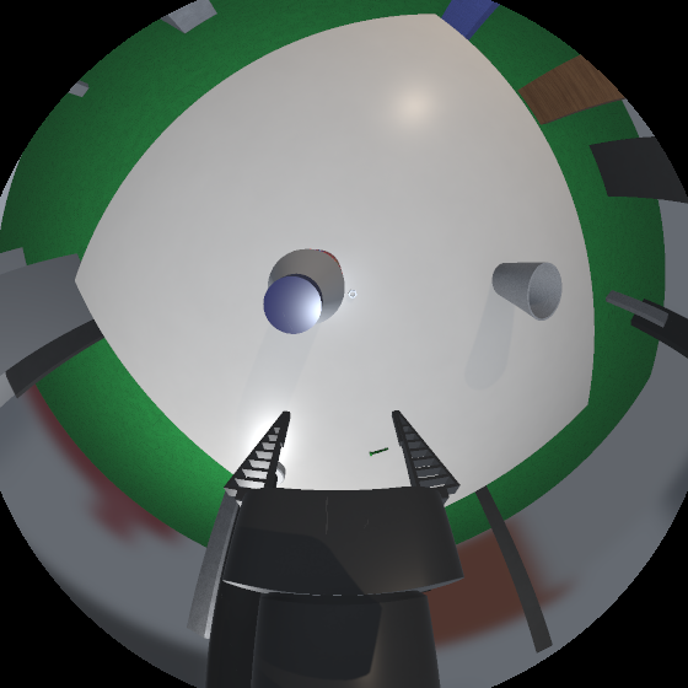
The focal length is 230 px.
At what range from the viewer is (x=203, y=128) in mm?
184

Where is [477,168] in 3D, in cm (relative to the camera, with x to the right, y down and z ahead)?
(18.8, -24.7, 22.4)

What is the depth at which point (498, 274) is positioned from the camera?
271 mm

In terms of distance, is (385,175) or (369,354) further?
(369,354)

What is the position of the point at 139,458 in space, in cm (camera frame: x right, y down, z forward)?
(-203.9, 114.5, 147.6)

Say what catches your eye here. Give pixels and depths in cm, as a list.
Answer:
- cup (519,284): 22.2 cm
- bottle (299,294): 11.1 cm

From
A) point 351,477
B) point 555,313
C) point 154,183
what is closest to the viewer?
point 154,183

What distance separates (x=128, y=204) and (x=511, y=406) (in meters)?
0.812

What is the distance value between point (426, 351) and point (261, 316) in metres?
0.243

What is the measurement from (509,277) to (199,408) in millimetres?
540

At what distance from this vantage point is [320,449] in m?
0.402

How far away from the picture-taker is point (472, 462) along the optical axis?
45.4cm

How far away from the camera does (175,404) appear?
1.179 feet

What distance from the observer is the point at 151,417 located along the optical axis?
1243 millimetres

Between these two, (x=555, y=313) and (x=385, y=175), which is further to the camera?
(x=555, y=313)

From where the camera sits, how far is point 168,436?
4.316 feet

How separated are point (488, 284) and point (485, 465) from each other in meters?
0.463

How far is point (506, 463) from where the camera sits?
480mm
